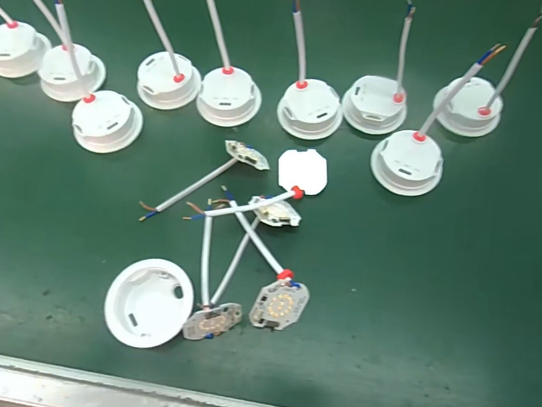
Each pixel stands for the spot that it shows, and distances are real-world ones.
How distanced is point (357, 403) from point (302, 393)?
1.80 inches

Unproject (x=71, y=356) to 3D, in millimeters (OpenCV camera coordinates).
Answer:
(-173, 132, 332)

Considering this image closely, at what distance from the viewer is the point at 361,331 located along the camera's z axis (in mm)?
336

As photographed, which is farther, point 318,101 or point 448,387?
point 318,101

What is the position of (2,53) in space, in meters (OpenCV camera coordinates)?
(-0.312, -0.174, 0.456)

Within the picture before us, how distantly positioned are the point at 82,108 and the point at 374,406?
407 millimetres

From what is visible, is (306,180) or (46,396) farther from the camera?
(306,180)

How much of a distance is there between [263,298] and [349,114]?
22.9 centimetres

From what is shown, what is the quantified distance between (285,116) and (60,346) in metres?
0.31

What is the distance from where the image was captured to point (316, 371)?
322mm

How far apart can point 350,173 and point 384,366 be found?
19.6 centimetres

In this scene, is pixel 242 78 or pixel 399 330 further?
pixel 242 78

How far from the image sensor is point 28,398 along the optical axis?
307mm

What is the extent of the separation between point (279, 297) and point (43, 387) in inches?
8.03

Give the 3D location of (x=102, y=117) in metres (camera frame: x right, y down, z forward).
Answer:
(-0.178, -0.090, 0.408)

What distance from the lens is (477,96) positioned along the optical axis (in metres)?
0.42

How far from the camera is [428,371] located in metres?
0.32

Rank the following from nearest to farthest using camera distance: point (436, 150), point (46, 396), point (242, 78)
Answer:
point (46, 396) < point (436, 150) < point (242, 78)

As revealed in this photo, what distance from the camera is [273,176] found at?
1.306ft

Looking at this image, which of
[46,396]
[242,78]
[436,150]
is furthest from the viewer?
[242,78]

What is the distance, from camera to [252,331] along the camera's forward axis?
1.099ft

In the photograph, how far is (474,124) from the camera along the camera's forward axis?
41.4 cm

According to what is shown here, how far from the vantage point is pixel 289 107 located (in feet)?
1.36
